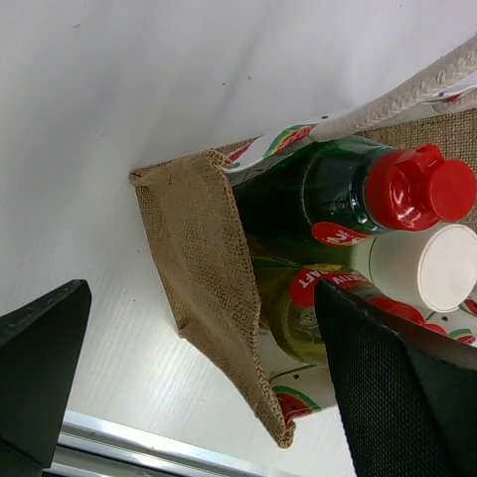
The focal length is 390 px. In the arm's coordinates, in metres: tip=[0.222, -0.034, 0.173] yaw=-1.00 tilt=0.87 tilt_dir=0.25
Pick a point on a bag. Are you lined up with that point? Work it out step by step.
Bag: at (196, 238)
Spot straight below the gripper: (130, 253)
Gap right in the image ≈ 0.017 m
Gap up in the image ≈ 0.017 m
Image right, in the arm's axes = (cos(yaw), sin(yaw)) = (cos(-1.00), sin(-1.00)) = (0.540, -0.841)
Image up, in the arm's axes = (-sin(yaw), cos(yaw)) = (0.841, 0.540)
Move = gap right · image right + gap up · image up = 0.017 · (0.540, -0.841) + 0.017 · (0.841, 0.540) = (0.023, -0.005) m
New position = tip + move = (0.222, -0.034) + (0.023, -0.005) = (0.245, -0.039) m
Length of the move = √(0.023² + (-0.005)²) = 0.024 m
Lined up (within 0.02 m)? 0.024 ≥ 0.02, so no
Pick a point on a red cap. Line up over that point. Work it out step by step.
Red cap: at (416, 189)
Spot straight below the gripper: (130, 253)
Gap right in the image ≈ 0.062 m
Gap up in the image ≈ 0.037 m
Image right, in the arm's axes = (cos(yaw), sin(yaw)) = (cos(-1.00), sin(-1.00)) = (0.540, -0.841)
Image up, in the arm's axes = (-sin(yaw), cos(yaw)) = (0.841, 0.540)
Move = gap right · image right + gap up · image up = 0.062 · (0.540, -0.841) + 0.037 · (0.841, 0.540) = (0.065, -0.032) m
New position = tip + move = (0.222, -0.034) + (0.065, -0.032) = (0.287, -0.066) m
Length of the move = √(0.065² + (-0.032)²) = 0.072 m
Lined up before moving (within 0.02 m)? 0.072 ≥ 0.02, so no
